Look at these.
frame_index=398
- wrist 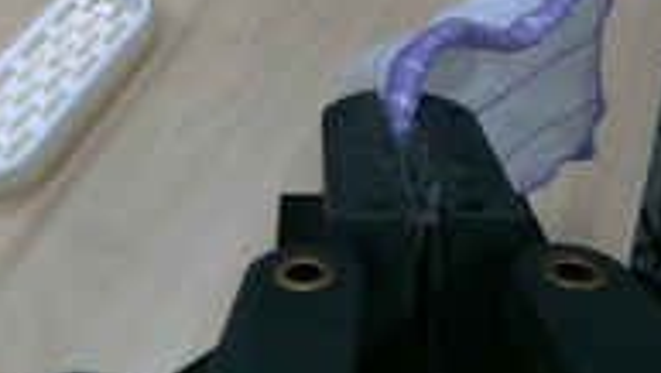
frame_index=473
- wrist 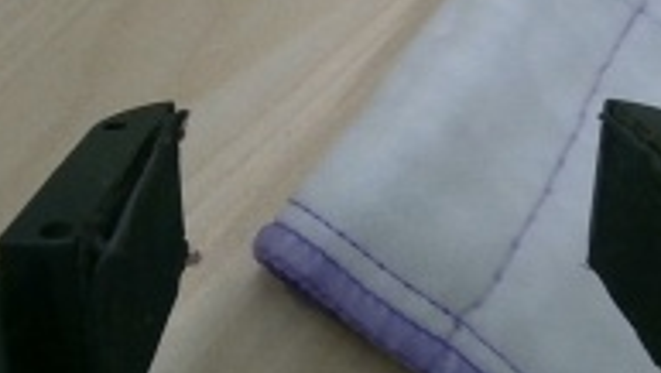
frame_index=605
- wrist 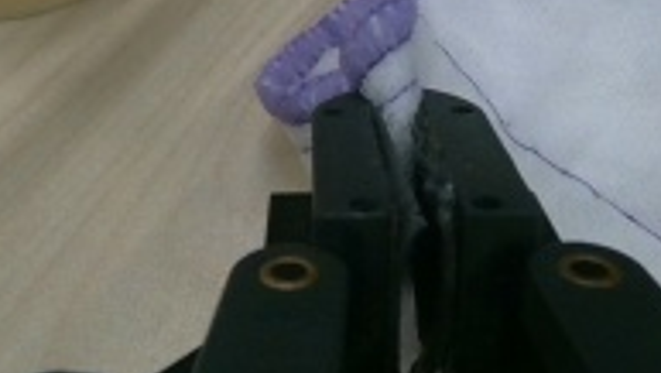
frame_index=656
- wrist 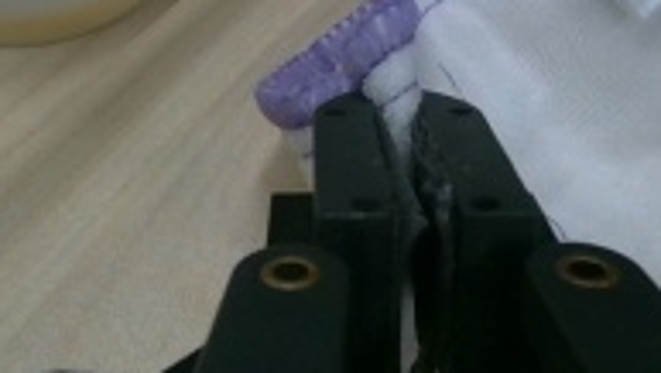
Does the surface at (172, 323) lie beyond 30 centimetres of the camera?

nope

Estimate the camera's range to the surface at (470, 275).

7.5 centimetres

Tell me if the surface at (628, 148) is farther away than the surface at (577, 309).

yep

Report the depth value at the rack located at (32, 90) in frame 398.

42.4 centimetres

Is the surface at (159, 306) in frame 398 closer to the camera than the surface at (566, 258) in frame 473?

nope

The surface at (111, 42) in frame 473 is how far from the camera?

15.5 centimetres

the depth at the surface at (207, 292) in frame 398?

38.0 centimetres

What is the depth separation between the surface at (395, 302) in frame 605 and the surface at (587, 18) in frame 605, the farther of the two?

4.0 centimetres

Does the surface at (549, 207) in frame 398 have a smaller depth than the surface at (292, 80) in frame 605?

nope

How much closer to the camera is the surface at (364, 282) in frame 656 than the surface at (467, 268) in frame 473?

6.7 centimetres

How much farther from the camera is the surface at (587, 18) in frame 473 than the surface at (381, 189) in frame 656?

8.4 centimetres

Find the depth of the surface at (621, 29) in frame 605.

11.6 centimetres

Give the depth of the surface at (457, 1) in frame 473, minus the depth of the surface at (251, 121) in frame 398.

-27.5 centimetres

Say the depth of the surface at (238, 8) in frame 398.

48.7 centimetres

